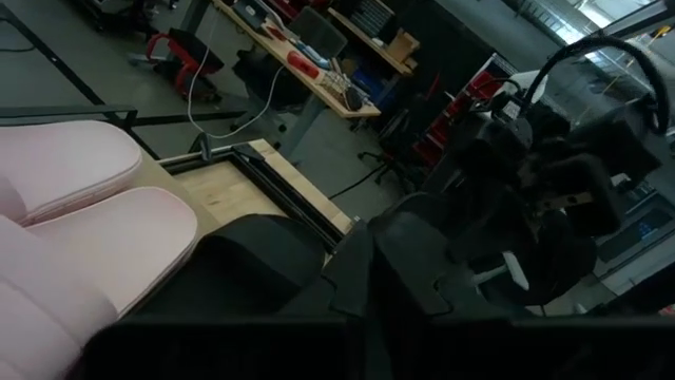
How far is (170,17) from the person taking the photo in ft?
10.28

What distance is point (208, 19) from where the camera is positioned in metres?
2.84

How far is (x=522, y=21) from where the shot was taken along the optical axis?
13.445ft

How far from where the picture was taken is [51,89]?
183.4cm

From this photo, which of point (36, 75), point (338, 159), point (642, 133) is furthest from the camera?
point (338, 159)

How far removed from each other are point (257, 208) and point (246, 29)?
1.74 metres

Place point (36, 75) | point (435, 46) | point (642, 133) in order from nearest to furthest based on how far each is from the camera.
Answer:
1. point (642, 133)
2. point (36, 75)
3. point (435, 46)

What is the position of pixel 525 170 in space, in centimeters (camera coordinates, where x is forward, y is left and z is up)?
(29.7, -16.3, 2.0)

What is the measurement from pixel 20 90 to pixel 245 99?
1.59m

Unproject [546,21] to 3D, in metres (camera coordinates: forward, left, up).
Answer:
(3.984, -2.445, 2.022)

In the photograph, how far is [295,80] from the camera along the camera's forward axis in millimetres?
2439

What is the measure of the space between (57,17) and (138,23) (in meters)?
0.55

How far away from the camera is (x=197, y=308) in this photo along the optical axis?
266 millimetres

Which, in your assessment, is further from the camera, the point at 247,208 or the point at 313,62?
the point at 313,62

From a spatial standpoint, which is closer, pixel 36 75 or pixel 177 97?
pixel 36 75

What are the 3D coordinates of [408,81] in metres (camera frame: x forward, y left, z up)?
(4.355, -0.881, 1.421)

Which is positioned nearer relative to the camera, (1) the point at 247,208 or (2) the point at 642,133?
(2) the point at 642,133

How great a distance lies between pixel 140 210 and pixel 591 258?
2.41 m

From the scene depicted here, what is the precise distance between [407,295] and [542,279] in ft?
7.55

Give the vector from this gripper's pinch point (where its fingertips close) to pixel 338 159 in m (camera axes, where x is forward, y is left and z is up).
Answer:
(3.331, 0.028, 0.352)

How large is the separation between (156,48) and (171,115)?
68.7 cm

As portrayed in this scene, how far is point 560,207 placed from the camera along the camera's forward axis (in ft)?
0.89

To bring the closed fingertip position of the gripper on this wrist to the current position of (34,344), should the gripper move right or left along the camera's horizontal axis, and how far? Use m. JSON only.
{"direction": "left", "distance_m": 0.165}

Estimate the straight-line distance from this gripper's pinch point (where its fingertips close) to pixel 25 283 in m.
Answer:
0.19

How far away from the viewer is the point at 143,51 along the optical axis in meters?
2.70

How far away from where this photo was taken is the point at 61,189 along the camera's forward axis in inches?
9.99

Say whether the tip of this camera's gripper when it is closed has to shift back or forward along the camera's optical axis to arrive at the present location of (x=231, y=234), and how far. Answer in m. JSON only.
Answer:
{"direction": "forward", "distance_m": 0.184}
